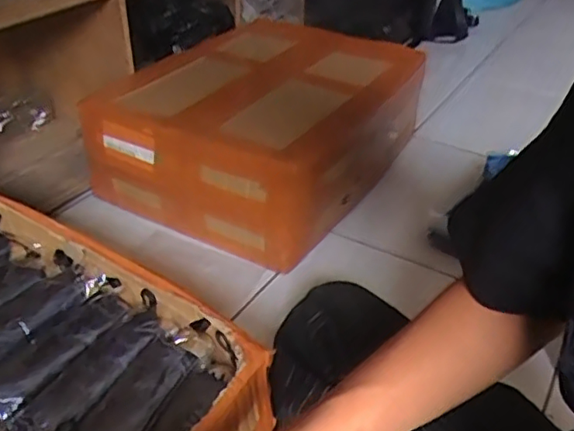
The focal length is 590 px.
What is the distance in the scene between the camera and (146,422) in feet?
1.726

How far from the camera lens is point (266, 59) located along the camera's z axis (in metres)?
1.172

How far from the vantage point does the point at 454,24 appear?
1.737 metres

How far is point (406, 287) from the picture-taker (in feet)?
2.845

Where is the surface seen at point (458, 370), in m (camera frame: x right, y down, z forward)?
(0.116, 0.105, 0.403)

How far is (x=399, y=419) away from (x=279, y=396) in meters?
0.208

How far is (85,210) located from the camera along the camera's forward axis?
3.314ft

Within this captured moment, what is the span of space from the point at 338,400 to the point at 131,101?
0.686m

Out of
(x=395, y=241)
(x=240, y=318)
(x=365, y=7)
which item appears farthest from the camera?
(x=365, y=7)

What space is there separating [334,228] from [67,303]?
1.456 feet

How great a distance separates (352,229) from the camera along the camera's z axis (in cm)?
97.3

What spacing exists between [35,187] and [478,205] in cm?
82.8

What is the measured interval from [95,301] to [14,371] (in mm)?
111

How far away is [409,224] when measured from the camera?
108.5 cm

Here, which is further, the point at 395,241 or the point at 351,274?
the point at 395,241

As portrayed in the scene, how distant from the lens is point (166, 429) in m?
0.523

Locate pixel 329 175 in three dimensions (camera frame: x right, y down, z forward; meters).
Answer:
(0.061, -0.057, 0.852)

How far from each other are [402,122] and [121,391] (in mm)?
779

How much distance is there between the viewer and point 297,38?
1263 millimetres

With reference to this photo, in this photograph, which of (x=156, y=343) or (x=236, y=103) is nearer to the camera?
(x=156, y=343)

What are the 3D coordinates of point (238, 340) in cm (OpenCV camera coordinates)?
(-4.4, 11.3, 53.3)

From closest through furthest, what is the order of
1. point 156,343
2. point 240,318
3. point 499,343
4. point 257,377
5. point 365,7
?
point 499,343 → point 257,377 → point 156,343 → point 240,318 → point 365,7

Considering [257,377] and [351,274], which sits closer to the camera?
[257,377]
